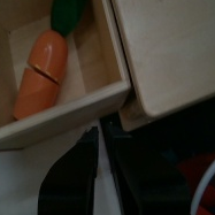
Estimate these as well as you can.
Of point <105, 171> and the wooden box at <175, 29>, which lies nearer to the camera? the wooden box at <175, 29>
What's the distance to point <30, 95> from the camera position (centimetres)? 16.3cm
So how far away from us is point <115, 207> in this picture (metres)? 0.202m
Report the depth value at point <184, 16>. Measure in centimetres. 11.7cm
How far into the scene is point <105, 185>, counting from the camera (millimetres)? 205mm
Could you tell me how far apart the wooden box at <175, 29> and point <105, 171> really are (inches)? 5.4in
